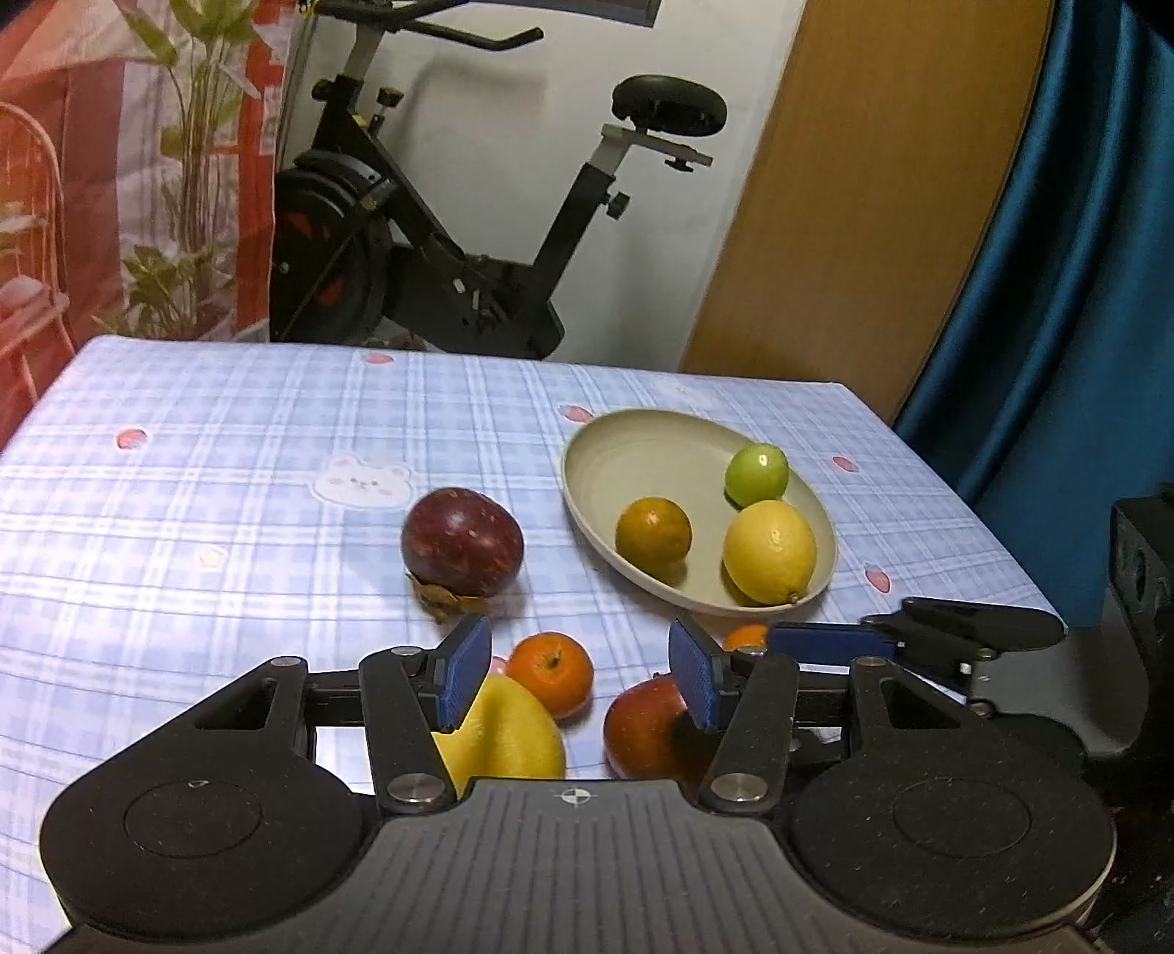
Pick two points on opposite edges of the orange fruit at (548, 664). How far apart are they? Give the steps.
Actual size: about 3.9 cm
Edge pixels: (521, 640), (588, 699)
Size in pixels = sqrt((588 - 521)^2 + (699 - 640)^2) = 89 px
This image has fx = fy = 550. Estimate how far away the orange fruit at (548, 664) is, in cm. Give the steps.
Depth = focal length * actual size / size in pixels = 550 * 3.9 / 89 = 24.1 cm
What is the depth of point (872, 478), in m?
0.49
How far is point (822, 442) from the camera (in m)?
0.51
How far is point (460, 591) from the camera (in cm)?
24.5
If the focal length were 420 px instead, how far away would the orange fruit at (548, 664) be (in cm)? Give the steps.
Depth = focal length * actual size / size in pixels = 420 * 3.9 / 89 = 18.4 cm
